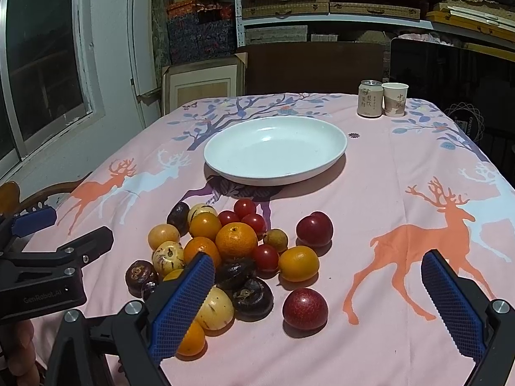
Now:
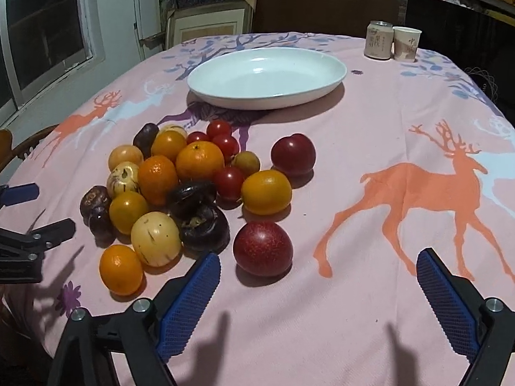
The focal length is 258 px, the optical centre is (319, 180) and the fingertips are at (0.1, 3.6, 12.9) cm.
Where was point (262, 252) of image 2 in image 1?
[308, 313]
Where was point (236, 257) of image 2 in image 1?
[286, 318]
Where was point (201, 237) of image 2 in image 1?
[252, 305]
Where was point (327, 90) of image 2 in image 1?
[332, 162]
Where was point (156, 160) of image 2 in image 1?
[200, 242]
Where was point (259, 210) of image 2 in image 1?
[294, 278]
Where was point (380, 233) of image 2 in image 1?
[390, 286]
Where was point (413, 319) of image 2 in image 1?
[423, 347]
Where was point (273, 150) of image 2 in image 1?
[297, 228]
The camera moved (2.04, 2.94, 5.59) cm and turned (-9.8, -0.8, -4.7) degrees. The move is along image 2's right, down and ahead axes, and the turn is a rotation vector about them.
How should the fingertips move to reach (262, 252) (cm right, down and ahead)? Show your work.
Same point in image 1: (308, 313)
Lens distortion: large, but it mostly cancels out here
Corrected for the turn = (308, 313) rotated by (9.8, 0.8, 4.7) degrees = (304, 260)
Shift in x = 304 − 262 = 42 px
Pixels from centre = 304 − 319 = -15 px
Depth = (focal length × move right − pixels from centre × move ahead) ÷ shift = (258 × 2.04 − (-15) × 5.59) ÷ 42 = (526.32 − (-83.85)) ÷ 42 = 610.17 ÷ 42 = 14.5 cm
Right of the camera ≈ -3.3 cm
Down from the camera ≈ 4.2 cm
Offset = (right, down, depth) − fingertips = (-3.3, 4.2, 14.5) − (0.1, 3.6, 12.9) = (-3.4, 0.6, 1.6) cm
Between the fingers? maybe
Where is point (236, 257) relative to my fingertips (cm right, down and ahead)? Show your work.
Same point in image 1: (286, 318)
Lens distortion: large, but it mostly cancels out here
Corrected for the turn = (286, 318) rotated by (9.8, 0.8, 4.7) degrees = (283, 263)
Shift in x = 283 − 236 = 47 px
Pixels from centre = 283 − 319 = -36 px
Depth = (focal length × move right − pixels from centre × move ahead) ÷ shift = (258 × 2.04 − (-36) × 5.59) ÷ 47 = (526.32 − (-201.24)) ÷ 47 = 727.56 ÷ 47 = 15.5 cm
Right of the camera ≈ -5.4 cm
Down from the camera ≈ 4.9 cm
Offset = (right, down, depth) − fingertips = (-5.4, 4.9, 15.5) − (0.1, 3.6, 12.9) = (-5.5, 1.3, 2.6) cm
Between the fingers? no
